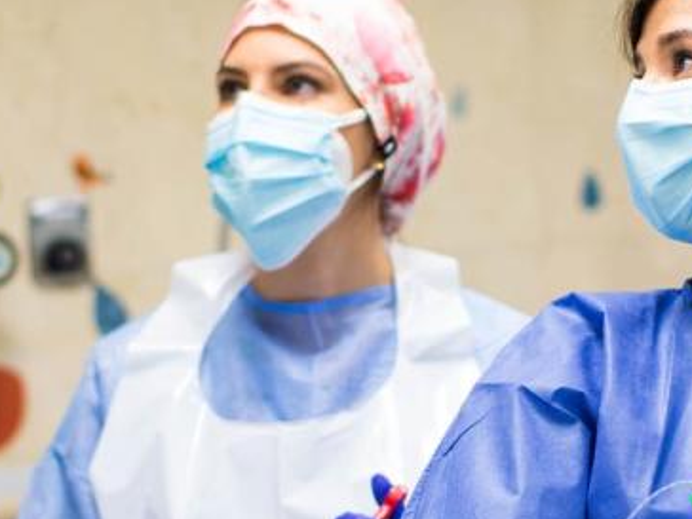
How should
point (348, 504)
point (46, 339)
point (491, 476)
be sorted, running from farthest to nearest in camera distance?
point (46, 339) → point (348, 504) → point (491, 476)

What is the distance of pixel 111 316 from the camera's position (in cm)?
277

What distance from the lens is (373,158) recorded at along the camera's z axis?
6.65 feet

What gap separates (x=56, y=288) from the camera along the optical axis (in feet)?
9.02

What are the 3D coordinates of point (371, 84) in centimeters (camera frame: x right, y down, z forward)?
(3, -20, 200)

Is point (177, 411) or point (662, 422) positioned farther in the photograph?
point (177, 411)

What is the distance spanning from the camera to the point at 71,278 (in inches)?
108

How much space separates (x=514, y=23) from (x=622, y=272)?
478 millimetres

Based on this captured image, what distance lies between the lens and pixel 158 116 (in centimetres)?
281

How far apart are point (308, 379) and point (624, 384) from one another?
52cm

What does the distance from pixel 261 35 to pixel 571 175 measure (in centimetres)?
114

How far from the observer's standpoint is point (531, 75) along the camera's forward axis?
3.01m

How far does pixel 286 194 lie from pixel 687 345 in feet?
1.79

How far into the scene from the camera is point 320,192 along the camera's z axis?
1.93 metres

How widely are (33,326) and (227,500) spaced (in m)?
0.98

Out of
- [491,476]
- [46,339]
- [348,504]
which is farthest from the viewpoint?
[46,339]

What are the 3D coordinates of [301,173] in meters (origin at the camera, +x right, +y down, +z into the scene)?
(-0.05, -0.09, 1.92)

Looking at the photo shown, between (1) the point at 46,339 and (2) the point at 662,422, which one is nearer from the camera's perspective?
(2) the point at 662,422

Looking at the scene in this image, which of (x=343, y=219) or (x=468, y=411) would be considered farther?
(x=343, y=219)

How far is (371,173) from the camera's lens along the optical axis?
2.01 meters

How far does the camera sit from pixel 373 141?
2023 millimetres

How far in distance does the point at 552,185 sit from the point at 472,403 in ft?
5.00

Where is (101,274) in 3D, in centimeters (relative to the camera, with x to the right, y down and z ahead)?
(-39, 2, 277)
